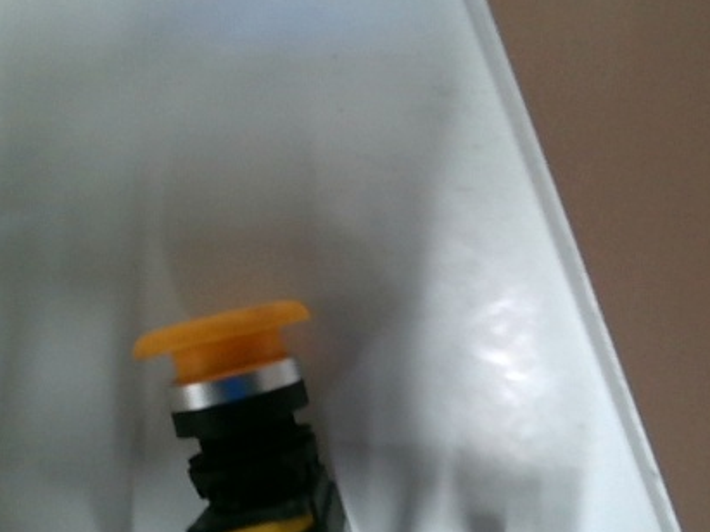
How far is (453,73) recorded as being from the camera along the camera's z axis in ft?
0.556

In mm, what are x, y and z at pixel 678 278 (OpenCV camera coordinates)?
(84, 3, 173)

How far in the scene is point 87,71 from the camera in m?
0.171

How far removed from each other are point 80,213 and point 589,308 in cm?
13.1

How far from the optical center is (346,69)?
170 mm

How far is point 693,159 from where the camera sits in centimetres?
17.5

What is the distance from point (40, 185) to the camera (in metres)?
0.171

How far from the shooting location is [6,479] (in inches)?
6.70

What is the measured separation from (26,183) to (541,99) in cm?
13.3

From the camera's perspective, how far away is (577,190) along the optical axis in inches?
6.86

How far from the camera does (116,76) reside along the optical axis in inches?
6.74

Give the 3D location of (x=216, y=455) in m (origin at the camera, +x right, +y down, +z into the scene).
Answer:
(-0.031, 0.043, 0.148)

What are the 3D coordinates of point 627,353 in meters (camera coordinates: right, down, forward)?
(0.071, 0.023, 0.172)

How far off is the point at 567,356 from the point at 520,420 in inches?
0.79

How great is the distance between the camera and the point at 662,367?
17.1 cm

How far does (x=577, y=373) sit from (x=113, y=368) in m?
0.119

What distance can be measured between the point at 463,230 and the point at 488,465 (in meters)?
0.060

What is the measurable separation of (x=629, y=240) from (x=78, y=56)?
148 mm
